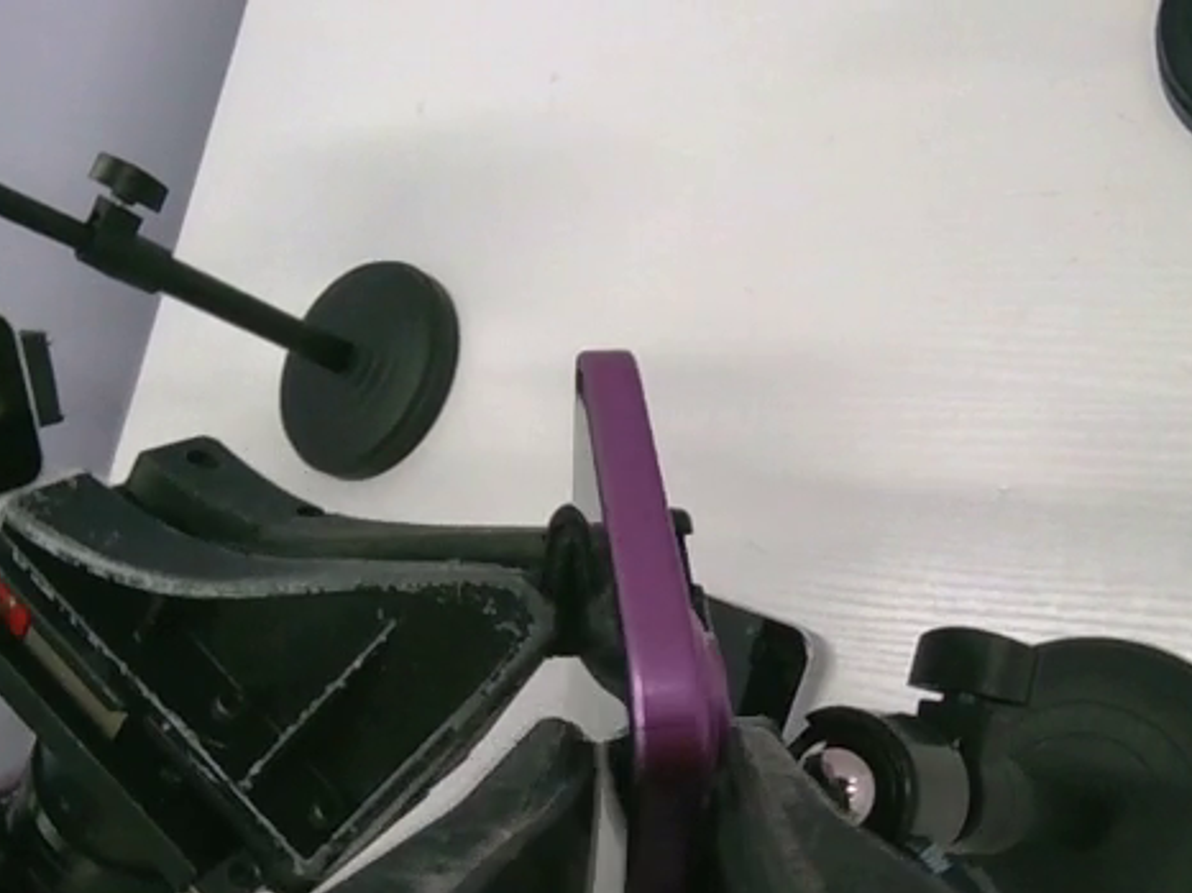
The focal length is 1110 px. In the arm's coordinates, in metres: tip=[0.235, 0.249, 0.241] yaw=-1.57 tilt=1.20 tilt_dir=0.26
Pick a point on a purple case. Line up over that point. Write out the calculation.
Purple case: pixel (679, 679)
Going straight down, the gripper lands at: (1065, 823)
Error right in the image ≈ 0.022 m, after correcting for the viewing angle (in raw pixels, the point is left of the landing spot)
Error up in the image ≈ 0.003 m
Image right, in the arm's axes = (cos(yaw), sin(yaw)) = (cos(-1.57), sin(-1.57)) = (0.001, -1.000)
Image up, in the arm's axes = (-sin(yaw), cos(yaw)) = (1.000, 0.001)
Move = error right × image right + error up × image up = 0.022 × (0.001, -1.000) + 0.003 × (1.000, 0.001) = (0.003, -0.022) m
New position = tip + move = (0.235, 0.249) + (0.003, -0.022) = (0.238, 0.227) m
Distance to move = √(0.003² + (-0.022)²) = 0.022 m
Lined up to begin with (within 0.02 m)? 0.022 ≥ 0.02, so no
